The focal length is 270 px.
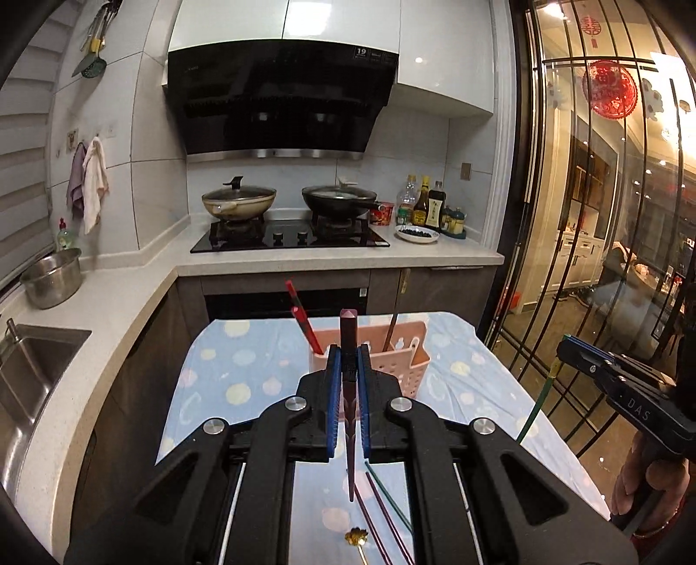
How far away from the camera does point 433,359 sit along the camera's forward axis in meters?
0.54

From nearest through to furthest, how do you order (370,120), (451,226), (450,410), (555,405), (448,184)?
(450,410)
(555,405)
(370,120)
(451,226)
(448,184)

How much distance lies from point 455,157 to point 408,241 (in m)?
0.69

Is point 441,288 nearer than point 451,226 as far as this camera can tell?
Yes

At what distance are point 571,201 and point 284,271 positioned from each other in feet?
8.43

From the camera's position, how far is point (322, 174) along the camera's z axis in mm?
1301

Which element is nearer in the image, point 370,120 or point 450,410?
point 450,410

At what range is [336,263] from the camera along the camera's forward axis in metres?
0.89

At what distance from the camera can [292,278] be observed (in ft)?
2.89

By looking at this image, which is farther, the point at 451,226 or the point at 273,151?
the point at 451,226

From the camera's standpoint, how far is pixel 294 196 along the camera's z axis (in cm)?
131.3

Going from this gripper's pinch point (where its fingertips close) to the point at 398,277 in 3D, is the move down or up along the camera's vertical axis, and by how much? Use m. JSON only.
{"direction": "up", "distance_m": 0.049}

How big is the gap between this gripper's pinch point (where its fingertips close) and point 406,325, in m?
0.30

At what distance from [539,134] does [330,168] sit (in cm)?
102.6

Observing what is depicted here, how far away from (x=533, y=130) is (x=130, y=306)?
1602 millimetres

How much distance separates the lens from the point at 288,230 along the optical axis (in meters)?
1.12

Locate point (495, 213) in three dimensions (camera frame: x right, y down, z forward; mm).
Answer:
(679, -316, 1077)

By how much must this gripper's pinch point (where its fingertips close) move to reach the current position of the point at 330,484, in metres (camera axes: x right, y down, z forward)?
(-0.024, 0.238, 0.154)

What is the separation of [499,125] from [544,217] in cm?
128.0

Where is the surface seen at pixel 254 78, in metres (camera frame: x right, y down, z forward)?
(-0.349, -0.750, 0.732)

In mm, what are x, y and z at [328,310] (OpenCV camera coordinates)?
(-75, 107, 977)

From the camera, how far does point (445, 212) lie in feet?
4.21

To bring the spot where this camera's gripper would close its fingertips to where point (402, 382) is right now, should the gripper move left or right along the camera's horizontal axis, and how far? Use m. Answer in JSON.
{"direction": "right", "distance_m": 0.083}

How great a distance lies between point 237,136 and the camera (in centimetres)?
102.0

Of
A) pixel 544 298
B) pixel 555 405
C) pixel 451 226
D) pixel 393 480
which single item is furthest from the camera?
pixel 451 226

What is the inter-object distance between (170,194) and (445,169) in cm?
147.6

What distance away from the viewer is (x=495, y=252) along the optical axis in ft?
3.60
